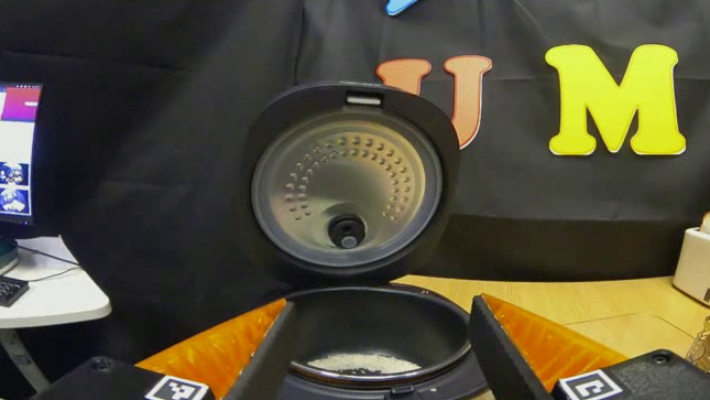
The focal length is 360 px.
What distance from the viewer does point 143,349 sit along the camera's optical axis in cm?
80.0

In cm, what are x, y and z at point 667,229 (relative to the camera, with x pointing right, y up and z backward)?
(68.1, -10.7, -54.4)

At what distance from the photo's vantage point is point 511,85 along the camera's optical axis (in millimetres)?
703

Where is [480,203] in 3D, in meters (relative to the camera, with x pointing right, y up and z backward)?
(0.285, -0.014, -0.762)

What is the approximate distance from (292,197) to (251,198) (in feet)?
0.132

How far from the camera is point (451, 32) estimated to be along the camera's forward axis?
773mm

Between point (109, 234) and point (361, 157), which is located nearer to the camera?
point (361, 157)

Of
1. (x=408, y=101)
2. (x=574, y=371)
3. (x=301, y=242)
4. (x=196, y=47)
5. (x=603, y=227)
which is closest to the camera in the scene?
(x=574, y=371)

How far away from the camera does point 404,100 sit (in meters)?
0.279

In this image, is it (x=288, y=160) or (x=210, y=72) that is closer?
(x=288, y=160)

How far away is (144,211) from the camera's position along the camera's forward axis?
793mm

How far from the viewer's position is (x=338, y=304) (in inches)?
15.17

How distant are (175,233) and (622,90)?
114.7 centimetres

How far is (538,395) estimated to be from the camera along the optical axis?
7.1 centimetres

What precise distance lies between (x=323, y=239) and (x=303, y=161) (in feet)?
0.340

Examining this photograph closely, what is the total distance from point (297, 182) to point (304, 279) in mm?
132

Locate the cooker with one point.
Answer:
(377, 373)

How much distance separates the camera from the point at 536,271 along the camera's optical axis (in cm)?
73.0
